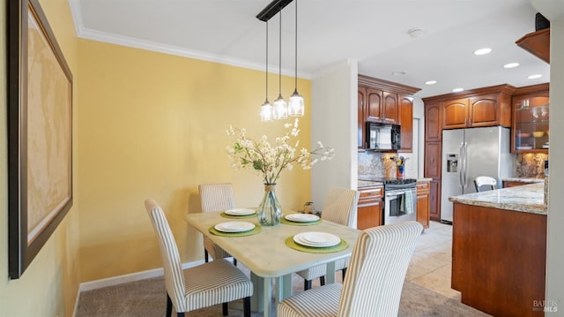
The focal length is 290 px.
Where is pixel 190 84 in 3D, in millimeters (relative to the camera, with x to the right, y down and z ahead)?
(-1001, -812, 3133)

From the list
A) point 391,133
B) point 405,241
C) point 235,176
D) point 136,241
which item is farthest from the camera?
point 391,133

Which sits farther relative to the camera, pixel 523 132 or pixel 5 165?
pixel 523 132

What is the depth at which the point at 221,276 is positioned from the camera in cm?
189

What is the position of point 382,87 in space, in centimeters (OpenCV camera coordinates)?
(150, -105, 426)

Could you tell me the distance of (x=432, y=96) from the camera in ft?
17.9

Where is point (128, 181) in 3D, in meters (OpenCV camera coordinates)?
(-1.52, 0.23, 2.83)

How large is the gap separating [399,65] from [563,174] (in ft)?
7.42

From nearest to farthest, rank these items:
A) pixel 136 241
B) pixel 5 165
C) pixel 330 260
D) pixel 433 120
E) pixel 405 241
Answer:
1. pixel 5 165
2. pixel 405 241
3. pixel 330 260
4. pixel 136 241
5. pixel 433 120

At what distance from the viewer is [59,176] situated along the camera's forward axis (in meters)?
1.57

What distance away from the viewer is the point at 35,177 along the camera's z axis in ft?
3.51

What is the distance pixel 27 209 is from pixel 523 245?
286cm

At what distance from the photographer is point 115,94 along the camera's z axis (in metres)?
2.75

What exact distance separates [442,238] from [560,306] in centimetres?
267

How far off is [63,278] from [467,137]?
569cm

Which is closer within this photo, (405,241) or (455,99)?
(405,241)

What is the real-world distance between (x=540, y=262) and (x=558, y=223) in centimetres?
44

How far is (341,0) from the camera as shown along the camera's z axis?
2070 millimetres

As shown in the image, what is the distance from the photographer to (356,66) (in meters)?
3.43

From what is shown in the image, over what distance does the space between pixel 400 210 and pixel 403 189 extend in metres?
0.31

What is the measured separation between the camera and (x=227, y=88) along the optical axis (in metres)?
3.36

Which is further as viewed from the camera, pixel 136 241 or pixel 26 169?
pixel 136 241

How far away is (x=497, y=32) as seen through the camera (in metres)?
2.56
